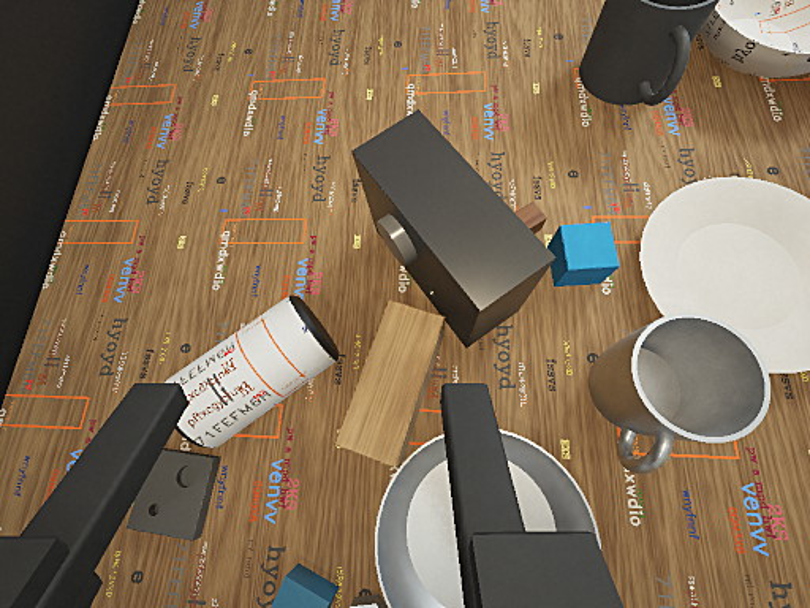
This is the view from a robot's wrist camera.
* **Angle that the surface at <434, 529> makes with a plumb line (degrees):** 90
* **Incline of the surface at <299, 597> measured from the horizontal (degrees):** 1
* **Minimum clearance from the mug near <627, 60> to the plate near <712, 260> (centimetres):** 8.0
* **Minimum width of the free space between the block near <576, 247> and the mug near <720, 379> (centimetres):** 5.3
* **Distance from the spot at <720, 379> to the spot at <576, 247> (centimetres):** 13.4
